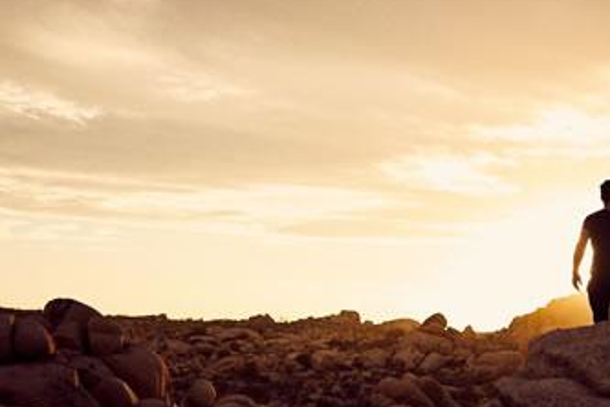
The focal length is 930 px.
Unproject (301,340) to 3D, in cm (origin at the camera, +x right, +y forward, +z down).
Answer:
(-12, 3259, 480)

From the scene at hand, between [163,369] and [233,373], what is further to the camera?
[233,373]

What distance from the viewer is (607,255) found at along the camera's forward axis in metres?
12.4

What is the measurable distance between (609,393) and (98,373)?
1181 cm

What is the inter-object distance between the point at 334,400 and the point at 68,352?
5.86 metres

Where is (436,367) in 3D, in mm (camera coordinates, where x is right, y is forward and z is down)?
(3510, 24370, 4385)

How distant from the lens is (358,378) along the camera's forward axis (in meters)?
23.1

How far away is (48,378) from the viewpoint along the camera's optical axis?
1550 cm

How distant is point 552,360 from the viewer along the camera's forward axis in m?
7.63

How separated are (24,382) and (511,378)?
9.98 m

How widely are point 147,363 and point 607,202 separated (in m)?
9.44

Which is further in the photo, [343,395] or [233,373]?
[233,373]

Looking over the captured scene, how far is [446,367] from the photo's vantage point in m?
24.5

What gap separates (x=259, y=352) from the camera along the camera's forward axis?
98.4ft

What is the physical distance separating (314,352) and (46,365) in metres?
12.5

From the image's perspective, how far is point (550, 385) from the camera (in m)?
7.08

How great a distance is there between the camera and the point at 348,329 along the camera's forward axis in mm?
36293

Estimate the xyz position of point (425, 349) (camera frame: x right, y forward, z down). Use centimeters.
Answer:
(356, 2700, 431)

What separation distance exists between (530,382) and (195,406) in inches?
488

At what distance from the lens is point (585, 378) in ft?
22.9
